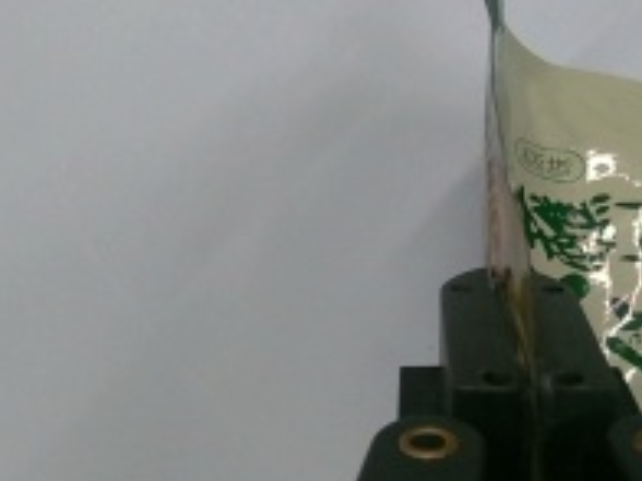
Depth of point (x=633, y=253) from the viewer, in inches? 5.2in
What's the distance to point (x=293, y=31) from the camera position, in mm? 224mm
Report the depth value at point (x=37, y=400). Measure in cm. 17.0cm
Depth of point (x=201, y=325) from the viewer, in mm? 174mm
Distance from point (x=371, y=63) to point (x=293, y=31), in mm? 28mm
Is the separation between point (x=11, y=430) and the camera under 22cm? Yes
